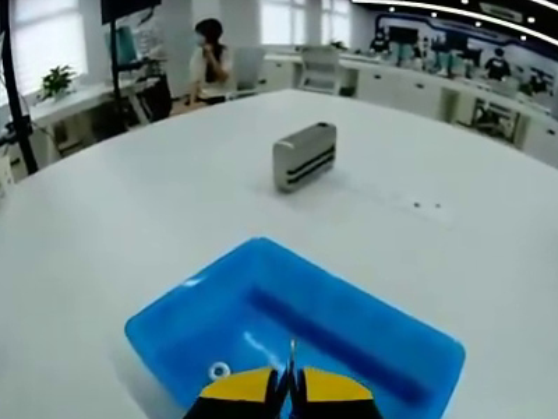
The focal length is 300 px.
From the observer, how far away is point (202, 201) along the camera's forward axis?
1.203ft

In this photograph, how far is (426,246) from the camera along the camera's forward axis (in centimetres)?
28.9

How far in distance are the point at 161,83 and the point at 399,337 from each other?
8.700 ft

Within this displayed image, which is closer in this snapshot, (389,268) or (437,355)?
(437,355)

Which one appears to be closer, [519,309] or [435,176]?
[519,309]

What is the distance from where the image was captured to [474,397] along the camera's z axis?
143 mm

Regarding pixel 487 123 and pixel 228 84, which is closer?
pixel 228 84

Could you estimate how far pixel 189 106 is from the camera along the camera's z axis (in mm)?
2045

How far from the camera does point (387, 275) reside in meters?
0.26

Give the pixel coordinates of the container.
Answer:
(392, 351)

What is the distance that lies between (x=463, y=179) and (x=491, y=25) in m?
5.79

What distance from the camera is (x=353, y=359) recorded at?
7.05 inches

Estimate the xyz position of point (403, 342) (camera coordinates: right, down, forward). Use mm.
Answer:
(76, 80, 155)

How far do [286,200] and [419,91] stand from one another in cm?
234.0

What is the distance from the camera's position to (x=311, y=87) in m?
2.85

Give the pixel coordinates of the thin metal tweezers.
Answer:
[292,359]

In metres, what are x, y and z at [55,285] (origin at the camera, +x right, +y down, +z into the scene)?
(-0.233, 0.075, 0.235)

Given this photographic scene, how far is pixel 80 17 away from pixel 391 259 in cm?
481.2

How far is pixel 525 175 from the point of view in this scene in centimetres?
47.7
